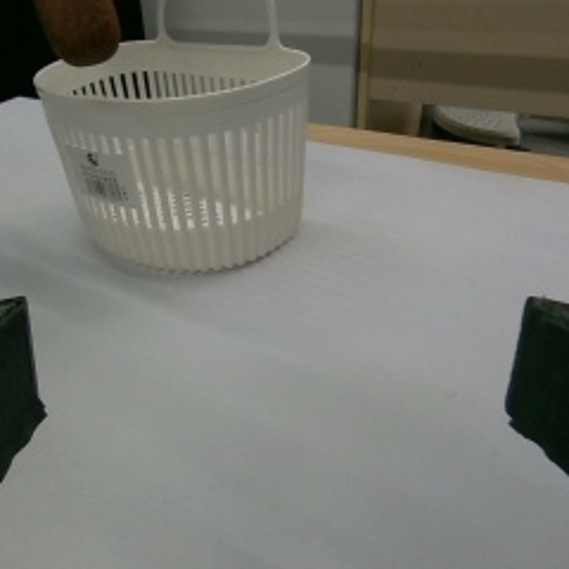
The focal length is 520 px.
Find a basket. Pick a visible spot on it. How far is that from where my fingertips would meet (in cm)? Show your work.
Where the fingertips would meet: at (264, 314), depth ≈ 11.2 cm
Basket: at (178, 119), depth ≈ 23.9 cm
Ahead = object depth - fingertip depth = 23.9 - 11.2 = 12.7 cm
Right of the fingertips ≈ -3.0 cm
Down from the fingertips ≈ -8.3 cm
Straight-line distance = √(ahead² + right² + down²) = √(12.7² + (-3.0)² + (-8.3)²) = 15.5 cm
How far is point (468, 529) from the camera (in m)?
0.16
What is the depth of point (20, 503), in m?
0.19
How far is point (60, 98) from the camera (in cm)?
25.4
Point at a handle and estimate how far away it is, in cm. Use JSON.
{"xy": [164, 39], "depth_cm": 33.5}
